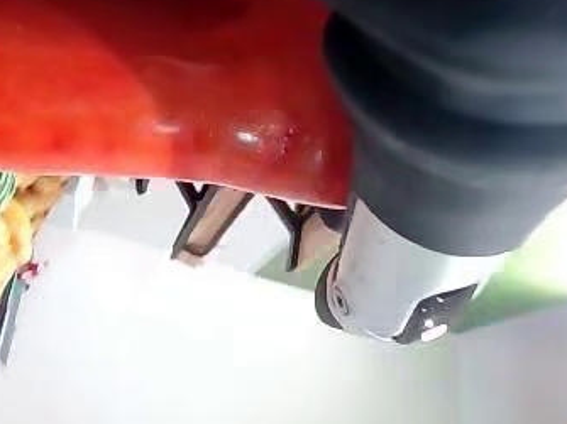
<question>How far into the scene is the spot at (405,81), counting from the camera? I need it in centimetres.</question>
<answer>7.3cm</answer>
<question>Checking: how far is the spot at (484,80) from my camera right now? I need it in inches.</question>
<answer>2.5in</answer>
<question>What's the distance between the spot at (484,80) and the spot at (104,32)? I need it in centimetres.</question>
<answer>8.2cm</answer>
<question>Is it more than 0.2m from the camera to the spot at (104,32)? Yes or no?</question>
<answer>no</answer>
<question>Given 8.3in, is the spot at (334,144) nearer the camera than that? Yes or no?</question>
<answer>yes</answer>
